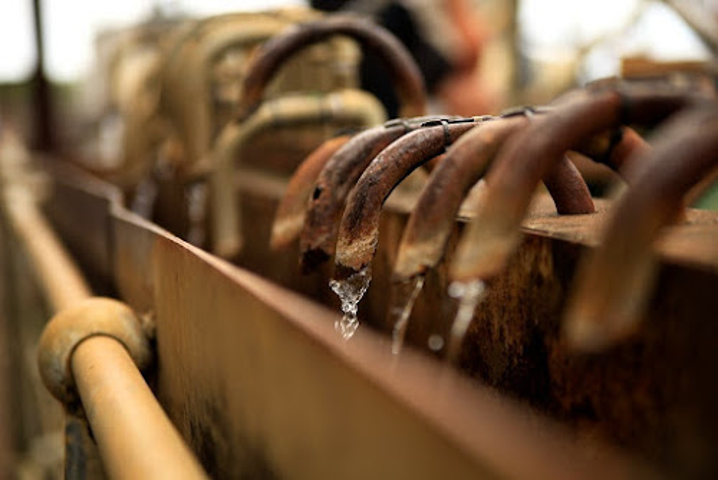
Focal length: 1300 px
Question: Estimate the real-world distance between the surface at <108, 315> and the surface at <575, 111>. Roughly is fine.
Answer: The surface at <108, 315> and the surface at <575, 111> sit about 2 feet from each other.

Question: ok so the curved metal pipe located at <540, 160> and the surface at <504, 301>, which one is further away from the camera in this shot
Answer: Of the curved metal pipe located at <540, 160> and the surface at <504, 301>, the camera is farther from the surface at <504, 301>.

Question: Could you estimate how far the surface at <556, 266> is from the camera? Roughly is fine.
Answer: The range from the camera to the surface at <556, 266> is 4 feet.

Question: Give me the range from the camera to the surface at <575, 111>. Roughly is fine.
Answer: The camera's distance to the surface at <575, 111> comes out to 4 feet.

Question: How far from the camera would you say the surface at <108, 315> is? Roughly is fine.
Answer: The surface at <108, 315> lies at roughly 5 feet from the camera.

